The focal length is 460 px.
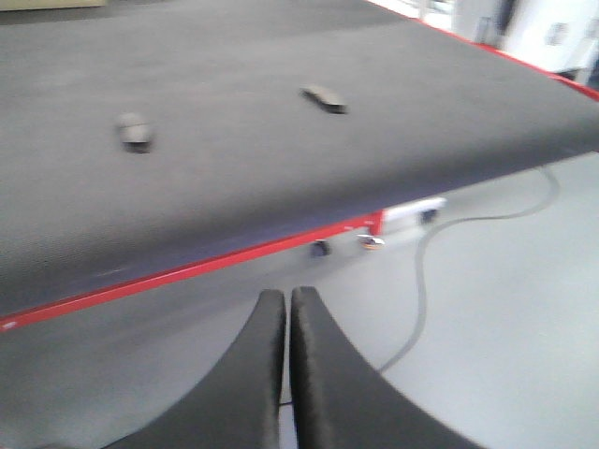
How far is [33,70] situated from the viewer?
0.85 meters

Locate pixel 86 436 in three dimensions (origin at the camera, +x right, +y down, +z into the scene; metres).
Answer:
(-0.467, 0.540, 1.079)

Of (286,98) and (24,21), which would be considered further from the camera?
(24,21)

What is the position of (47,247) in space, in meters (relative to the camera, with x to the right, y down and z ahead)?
(-0.246, 0.045, 0.476)

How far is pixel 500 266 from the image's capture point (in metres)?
1.65

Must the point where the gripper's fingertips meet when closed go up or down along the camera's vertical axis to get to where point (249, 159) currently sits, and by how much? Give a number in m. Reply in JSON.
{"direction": "up", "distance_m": 0.090}

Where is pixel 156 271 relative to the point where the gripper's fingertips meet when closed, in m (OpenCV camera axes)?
(-0.145, 0.045, 0.389)

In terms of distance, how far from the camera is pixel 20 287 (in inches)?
17.82

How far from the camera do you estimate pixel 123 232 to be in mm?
503

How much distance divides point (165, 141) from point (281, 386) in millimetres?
596

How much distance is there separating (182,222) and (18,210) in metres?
0.18

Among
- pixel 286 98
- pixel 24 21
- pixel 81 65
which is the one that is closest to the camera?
pixel 286 98

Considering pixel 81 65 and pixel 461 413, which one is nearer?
pixel 81 65

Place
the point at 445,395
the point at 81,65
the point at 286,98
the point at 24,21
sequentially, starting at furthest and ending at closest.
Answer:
1. the point at 445,395
2. the point at 24,21
3. the point at 81,65
4. the point at 286,98

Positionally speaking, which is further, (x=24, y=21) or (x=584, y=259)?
(x=584, y=259)

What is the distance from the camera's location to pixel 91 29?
1.08 m

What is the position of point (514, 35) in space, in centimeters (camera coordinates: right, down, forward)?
(91.4, -68.3, 187.5)

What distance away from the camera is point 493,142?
27.56 inches

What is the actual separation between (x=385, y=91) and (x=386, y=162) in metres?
0.24

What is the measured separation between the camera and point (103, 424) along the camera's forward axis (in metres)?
1.10

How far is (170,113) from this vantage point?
2.386 ft

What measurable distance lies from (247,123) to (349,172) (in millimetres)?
192

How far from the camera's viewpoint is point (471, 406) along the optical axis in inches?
47.54

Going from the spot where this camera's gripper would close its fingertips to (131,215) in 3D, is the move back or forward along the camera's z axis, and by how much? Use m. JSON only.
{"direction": "forward", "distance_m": 0.400}

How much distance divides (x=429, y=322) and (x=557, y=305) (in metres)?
0.45

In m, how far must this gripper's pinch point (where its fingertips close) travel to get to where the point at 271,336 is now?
0.03

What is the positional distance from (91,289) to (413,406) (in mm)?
479
